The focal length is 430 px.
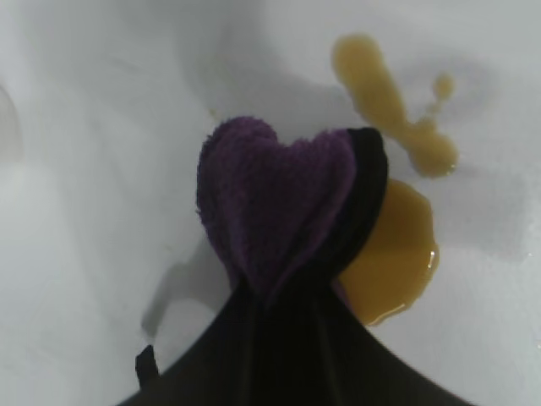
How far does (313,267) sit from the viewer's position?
97mm

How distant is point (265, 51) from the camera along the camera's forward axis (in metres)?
0.148

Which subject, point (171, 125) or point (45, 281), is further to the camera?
point (45, 281)

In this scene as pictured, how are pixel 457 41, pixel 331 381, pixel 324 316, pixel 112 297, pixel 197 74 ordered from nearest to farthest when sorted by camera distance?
pixel 331 381, pixel 324 316, pixel 457 41, pixel 197 74, pixel 112 297

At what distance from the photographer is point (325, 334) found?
0.281 feet

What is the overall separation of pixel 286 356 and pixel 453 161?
0.081 metres

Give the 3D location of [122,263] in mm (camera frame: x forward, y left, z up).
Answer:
(186, 64, -30)

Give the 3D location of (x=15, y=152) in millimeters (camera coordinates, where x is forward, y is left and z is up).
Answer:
(184, 108, 17)

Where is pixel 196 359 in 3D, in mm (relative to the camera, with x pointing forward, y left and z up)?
(77, 14, -29)

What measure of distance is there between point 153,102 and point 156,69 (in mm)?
12

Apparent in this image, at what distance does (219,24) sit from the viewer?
151 millimetres

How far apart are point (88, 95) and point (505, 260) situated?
161 millimetres

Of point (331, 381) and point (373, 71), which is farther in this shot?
point (373, 71)

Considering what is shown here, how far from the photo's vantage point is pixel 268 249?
0.095 metres

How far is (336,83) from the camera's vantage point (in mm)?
142

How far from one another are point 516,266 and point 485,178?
0.029 metres

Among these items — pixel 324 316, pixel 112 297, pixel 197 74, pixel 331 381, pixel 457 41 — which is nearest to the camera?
pixel 331 381

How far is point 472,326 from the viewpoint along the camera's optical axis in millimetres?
145

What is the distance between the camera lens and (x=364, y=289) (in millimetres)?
151

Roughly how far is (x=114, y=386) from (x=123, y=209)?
86 millimetres

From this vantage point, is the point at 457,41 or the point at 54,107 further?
the point at 54,107

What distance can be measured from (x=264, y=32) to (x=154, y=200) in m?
0.077

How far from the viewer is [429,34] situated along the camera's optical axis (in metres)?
0.132
